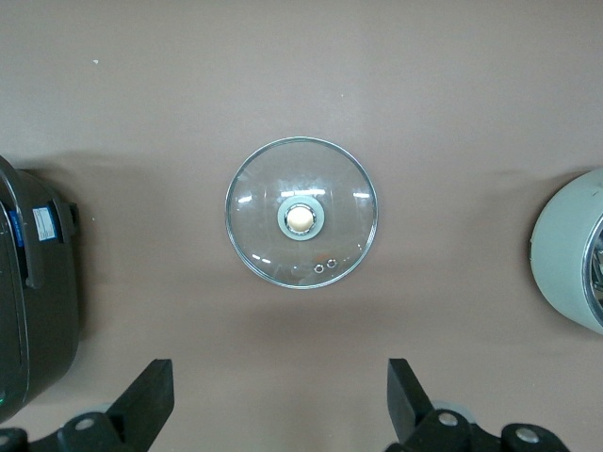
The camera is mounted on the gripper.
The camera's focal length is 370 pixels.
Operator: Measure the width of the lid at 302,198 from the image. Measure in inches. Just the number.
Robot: 9.3
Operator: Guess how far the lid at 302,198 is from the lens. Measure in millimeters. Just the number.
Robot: 556
